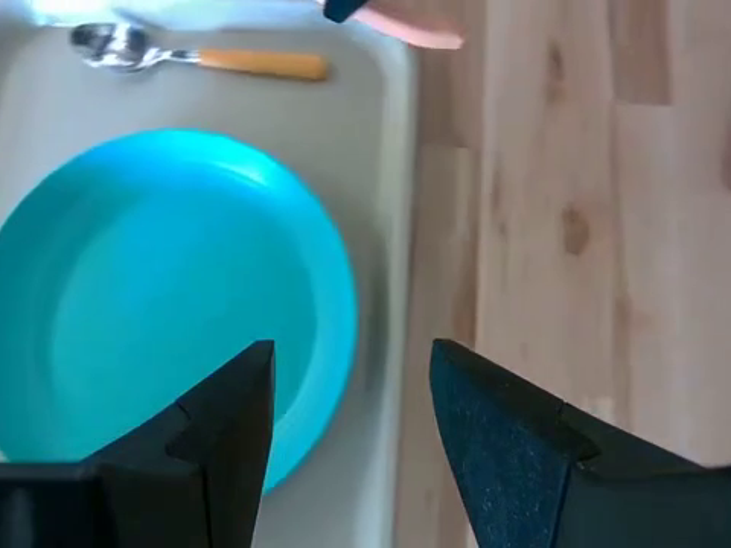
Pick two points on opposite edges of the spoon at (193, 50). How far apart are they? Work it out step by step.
Physical size ≈ 18.3 cm
Edge pixels: (71, 45), (318, 56)
Apparent size = √((318 - 71)² + (56 - 45)²) = 247 px
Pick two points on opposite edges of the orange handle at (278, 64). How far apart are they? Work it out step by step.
Physical size ≈ 9.7 cm
Edge pixels: (199, 60), (327, 68)
Apparent size = √((327 - 199)² + (68 - 60)²) = 128 px
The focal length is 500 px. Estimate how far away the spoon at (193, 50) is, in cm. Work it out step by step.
Distance = focal length · physical size / apparent size = 500 · 18.3 / 247 = 37.0 cm
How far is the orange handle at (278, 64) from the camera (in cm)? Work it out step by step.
Distance = focal length · physical size / apparent size = 500 · 9.7 / 128 = 37.9 cm
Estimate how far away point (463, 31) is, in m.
0.375
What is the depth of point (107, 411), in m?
0.324
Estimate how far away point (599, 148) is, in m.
0.349
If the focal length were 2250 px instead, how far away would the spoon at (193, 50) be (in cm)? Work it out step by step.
Distance = focal length · physical size / apparent size = 2250 · 18.3 / 247 = 166.7 cm
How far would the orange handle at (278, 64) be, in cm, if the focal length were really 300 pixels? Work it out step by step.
Distance = focal length · physical size / apparent size = 300 · 9.7 / 128 = 22.7 cm
